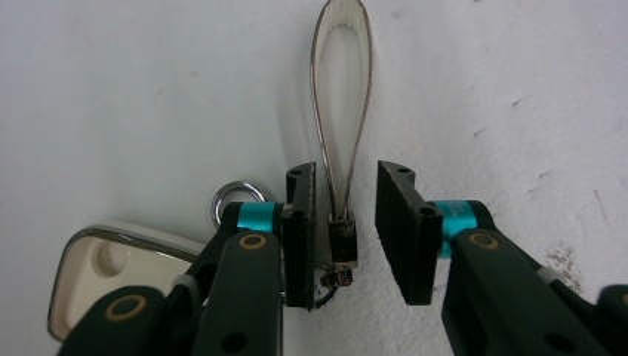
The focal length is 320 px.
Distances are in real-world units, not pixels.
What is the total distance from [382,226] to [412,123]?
48 mm

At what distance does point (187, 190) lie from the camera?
11.7 cm

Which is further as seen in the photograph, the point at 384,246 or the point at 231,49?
the point at 231,49

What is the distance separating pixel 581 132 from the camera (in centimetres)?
12.0

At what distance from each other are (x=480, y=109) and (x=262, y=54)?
8.5 centimetres

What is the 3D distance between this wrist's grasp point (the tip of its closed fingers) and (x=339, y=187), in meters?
0.004

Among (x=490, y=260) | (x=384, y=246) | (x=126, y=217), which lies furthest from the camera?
(x=126, y=217)

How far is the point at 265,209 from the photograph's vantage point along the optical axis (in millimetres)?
82

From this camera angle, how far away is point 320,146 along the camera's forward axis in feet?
0.389

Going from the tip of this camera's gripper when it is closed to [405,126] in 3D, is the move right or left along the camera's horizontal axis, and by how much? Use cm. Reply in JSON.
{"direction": "right", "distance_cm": 2.5}

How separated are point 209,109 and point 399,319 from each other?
103 millimetres

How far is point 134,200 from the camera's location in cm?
11.7

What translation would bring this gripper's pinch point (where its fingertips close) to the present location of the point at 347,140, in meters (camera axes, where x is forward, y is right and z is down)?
(0.007, 0.004, -0.020)

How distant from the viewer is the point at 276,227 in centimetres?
7.8

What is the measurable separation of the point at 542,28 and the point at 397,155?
0.247 feet

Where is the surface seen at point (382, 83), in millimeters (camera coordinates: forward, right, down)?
(121, 26, -35)

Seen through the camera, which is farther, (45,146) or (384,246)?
(45,146)

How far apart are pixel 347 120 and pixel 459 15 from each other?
6.0 centimetres

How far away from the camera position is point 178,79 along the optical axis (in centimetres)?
12.1

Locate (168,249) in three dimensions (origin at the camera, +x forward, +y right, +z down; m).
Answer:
(0.101, -0.046, 0.023)

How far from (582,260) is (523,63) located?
0.076m

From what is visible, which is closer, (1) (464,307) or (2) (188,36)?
(1) (464,307)

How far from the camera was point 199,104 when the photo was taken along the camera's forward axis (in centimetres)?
12.0

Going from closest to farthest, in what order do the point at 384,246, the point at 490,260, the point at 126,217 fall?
the point at 490,260
the point at 384,246
the point at 126,217

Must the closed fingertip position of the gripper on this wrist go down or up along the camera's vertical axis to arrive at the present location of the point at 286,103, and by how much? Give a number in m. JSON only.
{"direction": "up", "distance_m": 0.034}

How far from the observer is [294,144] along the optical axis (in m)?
0.119

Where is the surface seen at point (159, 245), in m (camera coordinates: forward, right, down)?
(0.101, -0.049, 0.021)
